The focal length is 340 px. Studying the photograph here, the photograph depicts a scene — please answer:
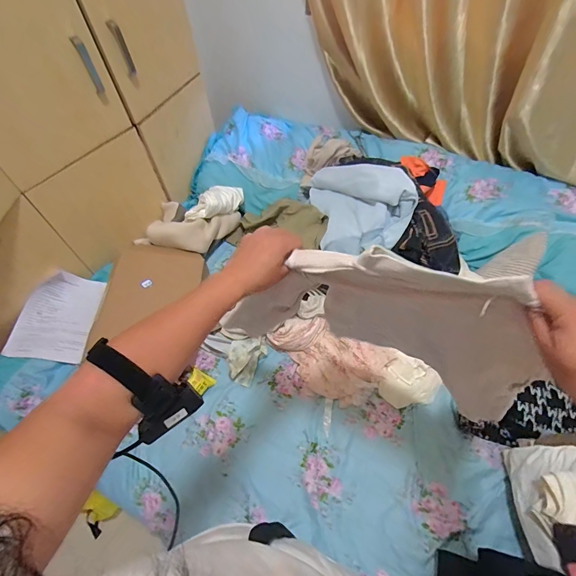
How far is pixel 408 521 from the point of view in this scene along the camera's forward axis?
2.425ft

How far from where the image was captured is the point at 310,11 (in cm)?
113.4

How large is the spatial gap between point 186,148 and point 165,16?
35.7cm

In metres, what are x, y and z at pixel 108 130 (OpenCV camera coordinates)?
(-0.534, -0.467, 1.007)

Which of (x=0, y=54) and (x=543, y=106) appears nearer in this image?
(x=0, y=54)

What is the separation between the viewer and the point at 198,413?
86.8 cm

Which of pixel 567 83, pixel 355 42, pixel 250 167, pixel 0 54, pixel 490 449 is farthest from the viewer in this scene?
pixel 250 167

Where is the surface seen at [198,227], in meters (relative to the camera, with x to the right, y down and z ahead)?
(-0.291, -0.198, 1.107)

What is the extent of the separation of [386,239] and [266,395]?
1.692ft

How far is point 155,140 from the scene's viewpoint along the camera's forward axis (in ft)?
3.489

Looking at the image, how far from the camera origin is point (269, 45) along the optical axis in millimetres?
1519

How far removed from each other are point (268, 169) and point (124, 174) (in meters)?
0.482

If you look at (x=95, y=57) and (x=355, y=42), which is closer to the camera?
(x=95, y=57)

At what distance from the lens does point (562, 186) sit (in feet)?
3.513

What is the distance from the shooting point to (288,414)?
88.5cm

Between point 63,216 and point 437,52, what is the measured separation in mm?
1229

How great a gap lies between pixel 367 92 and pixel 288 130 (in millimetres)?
317

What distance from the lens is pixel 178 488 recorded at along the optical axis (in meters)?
0.762

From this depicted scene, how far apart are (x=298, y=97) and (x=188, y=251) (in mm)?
1057

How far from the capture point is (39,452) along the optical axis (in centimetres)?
26.2

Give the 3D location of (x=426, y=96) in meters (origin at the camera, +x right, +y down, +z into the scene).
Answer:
(0.462, -0.639, 1.141)

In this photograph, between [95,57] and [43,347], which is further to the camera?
[43,347]

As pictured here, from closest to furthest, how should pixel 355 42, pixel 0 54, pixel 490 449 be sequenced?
pixel 0 54
pixel 490 449
pixel 355 42
